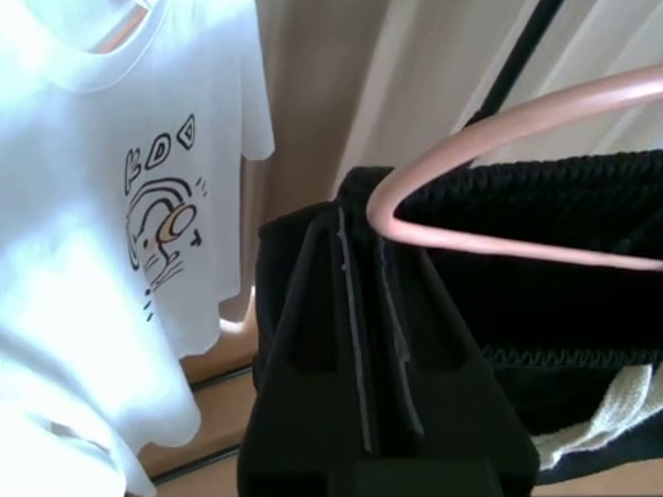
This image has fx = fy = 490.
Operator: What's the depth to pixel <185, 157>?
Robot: Roughly 46.9 centimeters.
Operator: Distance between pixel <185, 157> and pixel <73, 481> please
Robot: Roughly 28.7 centimeters.
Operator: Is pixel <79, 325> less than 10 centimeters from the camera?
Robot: No.
